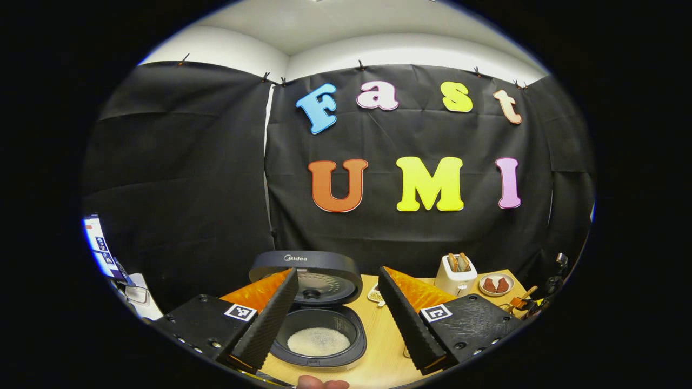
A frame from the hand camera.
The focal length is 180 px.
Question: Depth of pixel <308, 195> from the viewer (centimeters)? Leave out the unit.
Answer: 89.8

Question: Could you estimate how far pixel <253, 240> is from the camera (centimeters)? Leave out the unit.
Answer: 84.3

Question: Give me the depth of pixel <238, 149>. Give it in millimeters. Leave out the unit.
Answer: 762

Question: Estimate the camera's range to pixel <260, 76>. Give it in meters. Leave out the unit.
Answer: 0.759

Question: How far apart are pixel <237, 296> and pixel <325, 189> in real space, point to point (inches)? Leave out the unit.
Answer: 31.9

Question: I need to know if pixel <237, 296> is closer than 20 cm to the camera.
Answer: Yep.

